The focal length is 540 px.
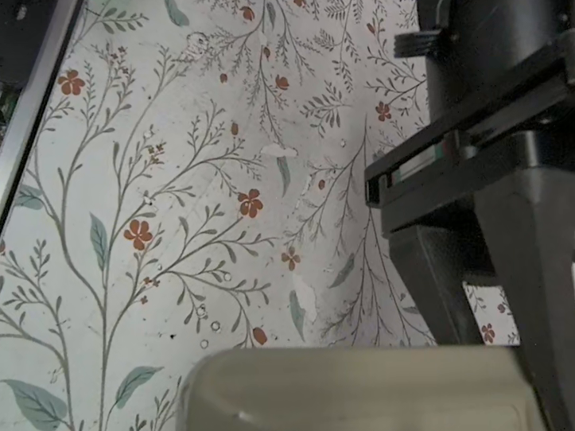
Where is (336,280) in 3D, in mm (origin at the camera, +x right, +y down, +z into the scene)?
(39, 43, 396)

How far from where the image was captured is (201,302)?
339 millimetres

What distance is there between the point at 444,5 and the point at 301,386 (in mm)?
120

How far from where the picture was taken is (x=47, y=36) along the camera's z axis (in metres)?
0.327

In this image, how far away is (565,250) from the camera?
12.7 centimetres

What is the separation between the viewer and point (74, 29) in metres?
0.337

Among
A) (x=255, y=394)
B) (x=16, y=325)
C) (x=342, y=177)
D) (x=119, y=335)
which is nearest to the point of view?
(x=255, y=394)

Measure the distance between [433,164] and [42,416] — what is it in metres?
0.230

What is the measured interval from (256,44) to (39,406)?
0.852ft

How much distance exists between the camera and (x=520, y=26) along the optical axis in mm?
151

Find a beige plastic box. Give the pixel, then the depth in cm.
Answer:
(382, 386), 11.7 cm

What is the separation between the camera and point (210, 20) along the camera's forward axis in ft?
1.284

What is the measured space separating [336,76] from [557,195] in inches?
13.24

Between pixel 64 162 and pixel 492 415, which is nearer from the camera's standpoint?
pixel 492 415

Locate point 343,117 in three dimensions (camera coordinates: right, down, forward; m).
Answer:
(0.049, -0.078, 0.439)

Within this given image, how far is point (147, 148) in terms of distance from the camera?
0.344 metres

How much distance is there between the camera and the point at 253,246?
0.367 meters

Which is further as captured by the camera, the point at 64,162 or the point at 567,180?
the point at 64,162
